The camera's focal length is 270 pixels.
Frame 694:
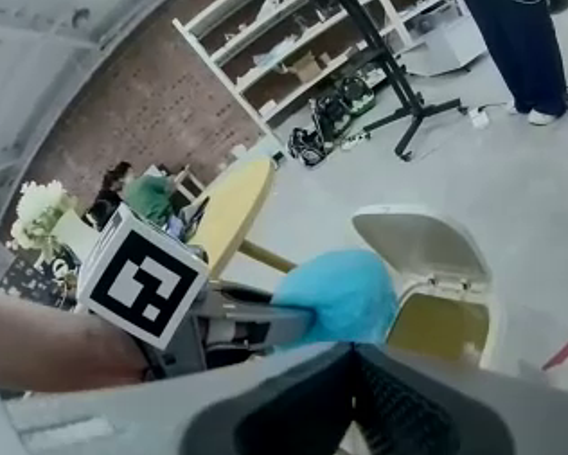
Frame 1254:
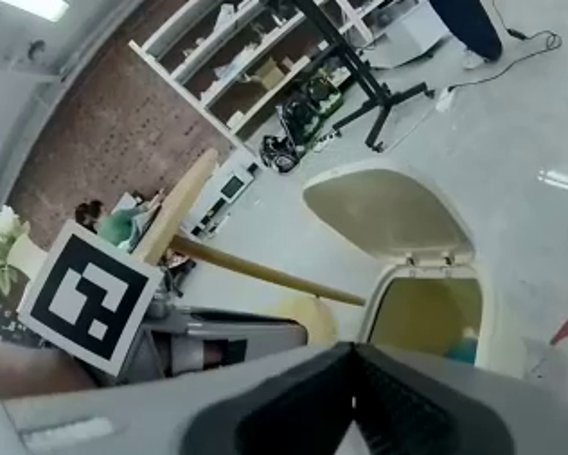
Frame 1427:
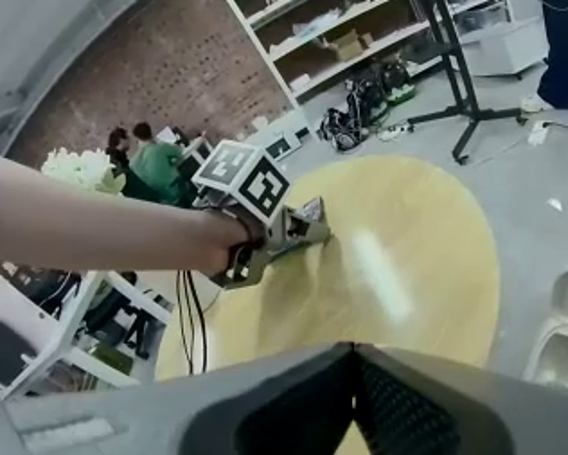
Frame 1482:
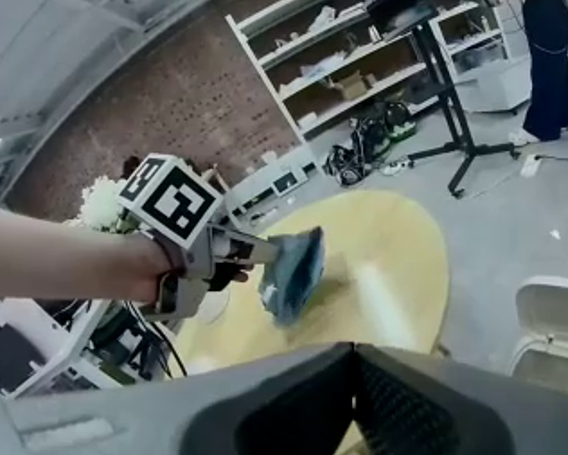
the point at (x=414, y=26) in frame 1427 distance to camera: 7 feet
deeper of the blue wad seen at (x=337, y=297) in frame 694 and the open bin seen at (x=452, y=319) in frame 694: the open bin
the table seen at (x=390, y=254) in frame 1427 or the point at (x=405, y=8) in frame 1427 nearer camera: the table seen at (x=390, y=254) in frame 1427
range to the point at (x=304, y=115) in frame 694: 11 feet
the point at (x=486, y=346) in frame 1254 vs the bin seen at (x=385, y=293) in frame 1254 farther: the bin seen at (x=385, y=293) in frame 1254
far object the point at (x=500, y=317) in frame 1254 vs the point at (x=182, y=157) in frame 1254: the point at (x=182, y=157) in frame 1254
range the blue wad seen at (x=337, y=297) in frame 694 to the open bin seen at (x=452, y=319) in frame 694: 1 foot
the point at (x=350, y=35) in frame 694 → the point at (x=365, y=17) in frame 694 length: 7 feet
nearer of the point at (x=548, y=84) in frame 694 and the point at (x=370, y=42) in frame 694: the point at (x=548, y=84) in frame 694
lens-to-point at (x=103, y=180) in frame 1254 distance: 11 feet
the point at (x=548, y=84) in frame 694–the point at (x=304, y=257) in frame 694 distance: 5 feet
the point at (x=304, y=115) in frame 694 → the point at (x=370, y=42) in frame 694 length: 6 feet
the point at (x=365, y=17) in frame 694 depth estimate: 4 feet
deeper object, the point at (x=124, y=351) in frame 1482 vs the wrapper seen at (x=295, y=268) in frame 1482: the point at (x=124, y=351) in frame 1482
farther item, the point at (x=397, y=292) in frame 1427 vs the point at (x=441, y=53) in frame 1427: the point at (x=441, y=53) in frame 1427
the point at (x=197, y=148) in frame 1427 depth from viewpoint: 10 feet
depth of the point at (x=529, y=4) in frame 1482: 3 feet
